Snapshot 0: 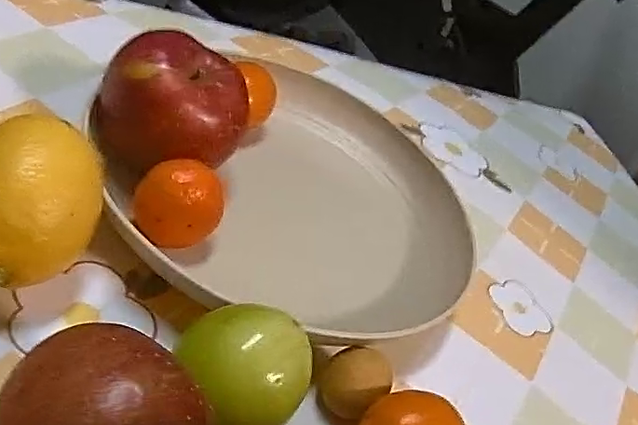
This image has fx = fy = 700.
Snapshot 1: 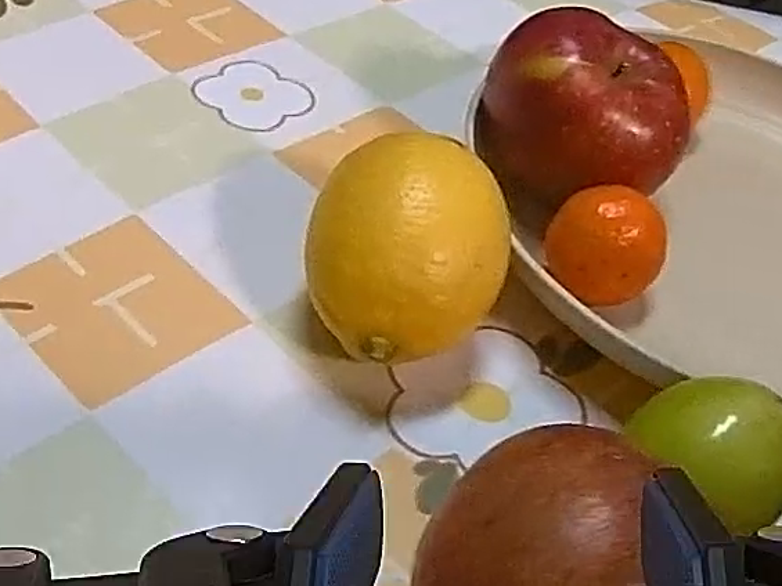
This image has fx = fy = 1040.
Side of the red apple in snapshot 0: left.
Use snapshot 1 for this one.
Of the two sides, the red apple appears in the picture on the right.
